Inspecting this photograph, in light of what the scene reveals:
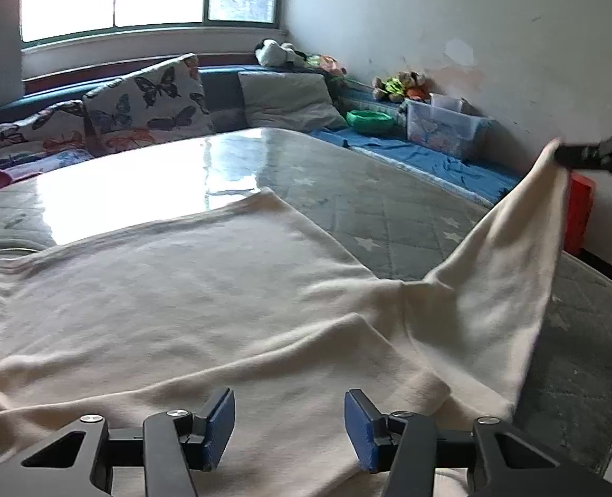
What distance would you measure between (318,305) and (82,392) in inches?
6.00

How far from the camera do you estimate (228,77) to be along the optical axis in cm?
209.5

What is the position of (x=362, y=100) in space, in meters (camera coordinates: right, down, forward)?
(0.374, -0.981, 2.445)

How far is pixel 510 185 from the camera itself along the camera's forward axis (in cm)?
168.6

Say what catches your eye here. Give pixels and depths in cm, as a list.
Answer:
- cream knit garment (181,300): 25.1 cm
- quilted grey-green table (393,210): 43.9 cm

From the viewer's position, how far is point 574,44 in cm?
145.2

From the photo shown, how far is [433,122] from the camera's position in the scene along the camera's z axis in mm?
2004

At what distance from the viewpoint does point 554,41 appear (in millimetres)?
1535

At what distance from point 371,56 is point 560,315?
2645mm

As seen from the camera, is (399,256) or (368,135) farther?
(368,135)

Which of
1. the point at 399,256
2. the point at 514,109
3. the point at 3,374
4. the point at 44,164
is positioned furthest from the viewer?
the point at 514,109

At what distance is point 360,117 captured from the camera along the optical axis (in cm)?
218.2

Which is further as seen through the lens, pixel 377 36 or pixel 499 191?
pixel 377 36

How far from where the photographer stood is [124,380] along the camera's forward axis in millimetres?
186

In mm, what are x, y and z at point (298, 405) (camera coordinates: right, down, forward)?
(-3, 77, 182)

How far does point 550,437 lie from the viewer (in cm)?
17.6

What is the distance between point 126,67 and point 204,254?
2373 millimetres

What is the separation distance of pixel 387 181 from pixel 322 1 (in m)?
2.819
